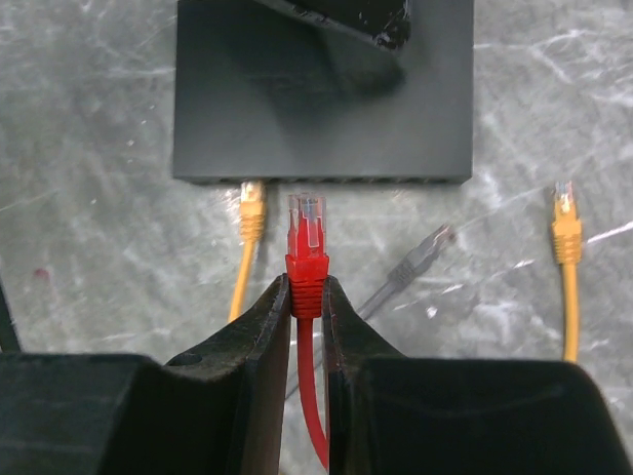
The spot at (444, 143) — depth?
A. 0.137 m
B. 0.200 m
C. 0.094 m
B.
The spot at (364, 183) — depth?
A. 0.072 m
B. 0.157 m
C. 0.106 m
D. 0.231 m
D.
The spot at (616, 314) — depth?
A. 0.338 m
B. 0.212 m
B.
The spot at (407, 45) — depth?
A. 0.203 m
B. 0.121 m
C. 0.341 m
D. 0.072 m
A.
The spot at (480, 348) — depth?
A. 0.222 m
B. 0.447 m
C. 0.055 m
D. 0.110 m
A.
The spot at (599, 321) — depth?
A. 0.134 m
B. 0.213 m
B.
